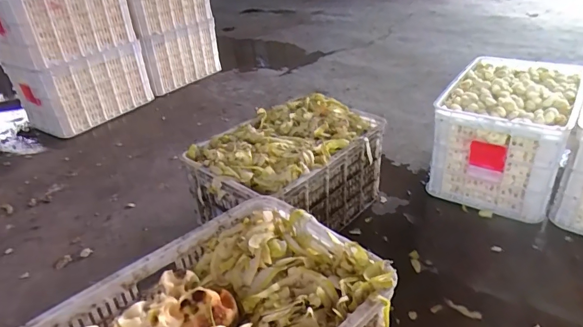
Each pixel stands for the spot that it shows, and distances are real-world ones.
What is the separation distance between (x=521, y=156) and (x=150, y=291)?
97.0cm

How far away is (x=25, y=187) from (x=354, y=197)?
121.6 cm

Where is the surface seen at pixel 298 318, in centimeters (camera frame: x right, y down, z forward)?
(1.1, 24.1, 64.3)

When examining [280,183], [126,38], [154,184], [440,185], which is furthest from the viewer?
[126,38]

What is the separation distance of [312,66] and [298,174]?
170.7 cm

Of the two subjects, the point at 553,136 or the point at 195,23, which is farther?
the point at 195,23

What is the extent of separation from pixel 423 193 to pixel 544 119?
41.6 cm

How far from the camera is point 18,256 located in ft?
3.901

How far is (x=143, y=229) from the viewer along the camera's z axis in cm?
127.4

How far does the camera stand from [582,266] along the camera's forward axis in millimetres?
1020

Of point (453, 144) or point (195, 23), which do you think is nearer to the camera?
point (453, 144)

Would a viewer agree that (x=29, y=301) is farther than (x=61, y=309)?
Yes

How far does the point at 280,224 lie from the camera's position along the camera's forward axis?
84.6 centimetres

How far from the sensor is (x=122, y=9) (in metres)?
2.012

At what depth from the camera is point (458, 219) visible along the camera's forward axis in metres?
1.186

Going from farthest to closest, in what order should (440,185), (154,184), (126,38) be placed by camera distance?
(126,38) > (154,184) > (440,185)

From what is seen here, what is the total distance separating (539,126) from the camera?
3.426 feet

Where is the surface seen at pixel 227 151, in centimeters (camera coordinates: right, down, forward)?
(-16.3, -3.2, 106.6)

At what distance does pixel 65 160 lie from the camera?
5.455 feet

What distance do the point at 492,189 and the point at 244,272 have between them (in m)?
0.805

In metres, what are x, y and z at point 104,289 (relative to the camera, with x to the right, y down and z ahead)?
(-0.305, 0.205, 0.685)

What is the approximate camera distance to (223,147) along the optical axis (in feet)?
3.553

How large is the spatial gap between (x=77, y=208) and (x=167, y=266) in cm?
80.5
